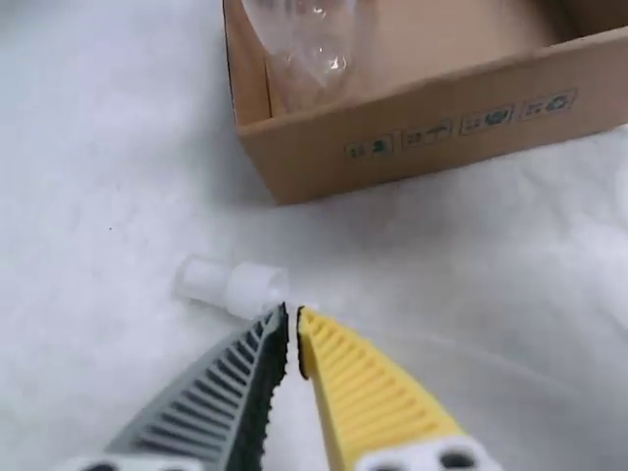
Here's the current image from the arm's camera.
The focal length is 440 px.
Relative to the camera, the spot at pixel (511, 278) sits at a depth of 6.6 inches.
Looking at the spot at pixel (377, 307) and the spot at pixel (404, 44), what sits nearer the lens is the spot at pixel (377, 307).
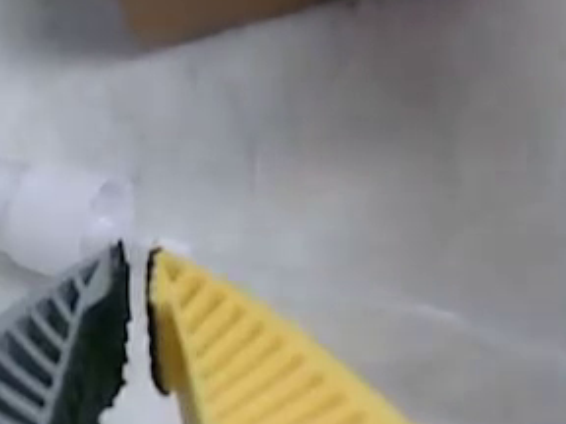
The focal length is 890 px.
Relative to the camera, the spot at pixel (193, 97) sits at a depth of 7.5 inches.
